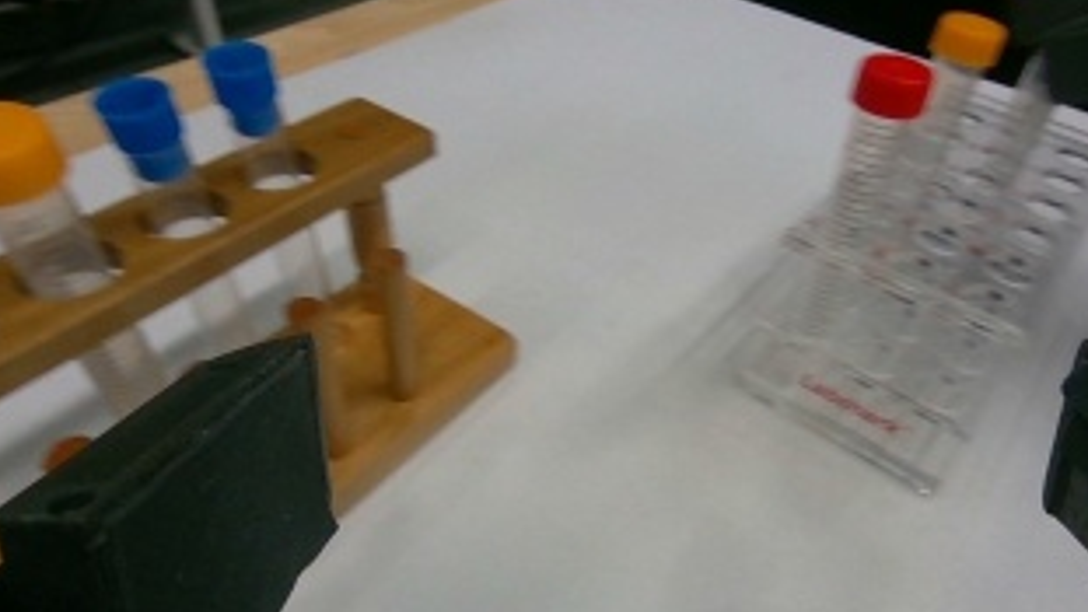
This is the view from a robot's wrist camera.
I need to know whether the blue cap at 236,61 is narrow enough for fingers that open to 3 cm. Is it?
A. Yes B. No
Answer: A.
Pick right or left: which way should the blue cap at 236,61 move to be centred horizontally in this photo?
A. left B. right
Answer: B.
